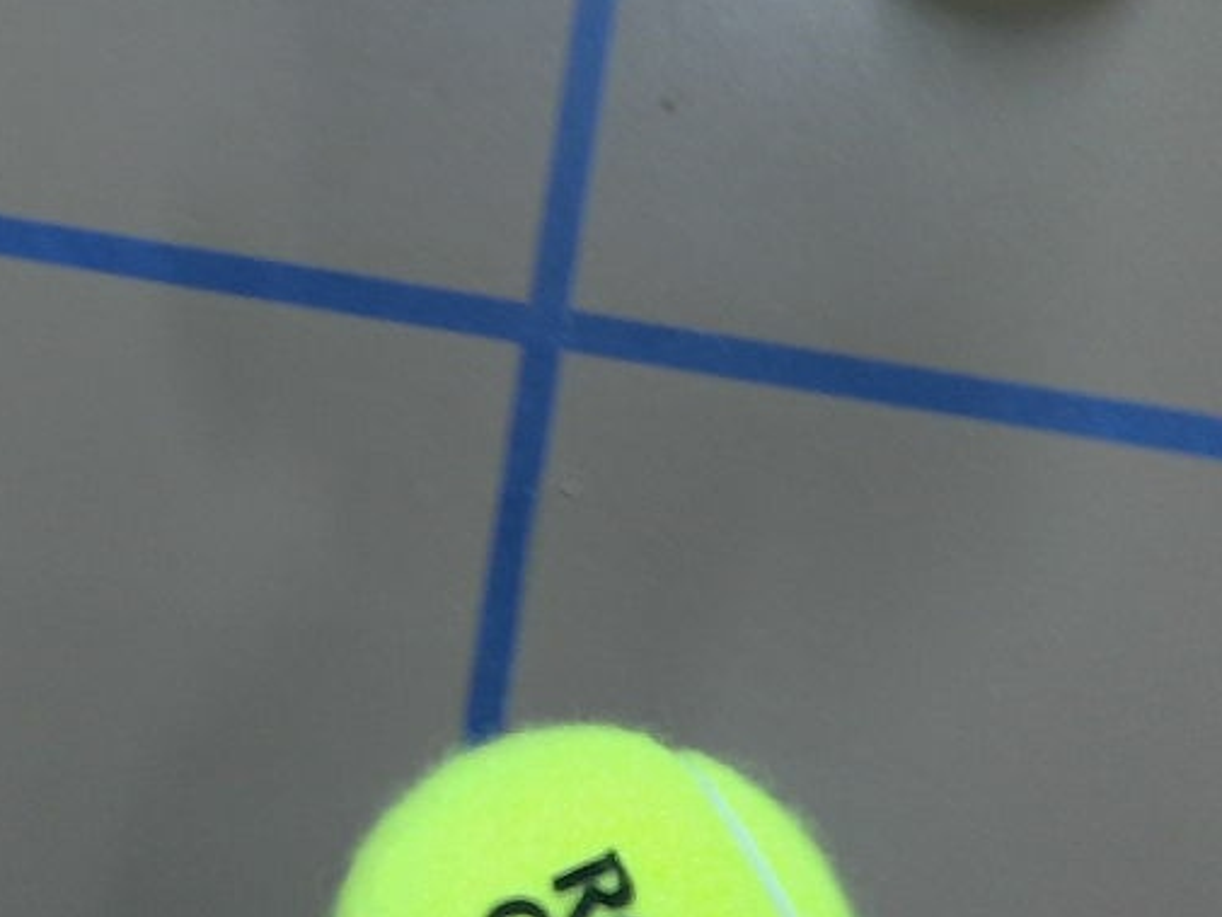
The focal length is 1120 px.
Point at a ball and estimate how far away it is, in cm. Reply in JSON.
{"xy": [451, 862], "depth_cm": 10.6}
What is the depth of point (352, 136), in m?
0.27
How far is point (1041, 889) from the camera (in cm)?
25.5
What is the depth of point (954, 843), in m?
0.26
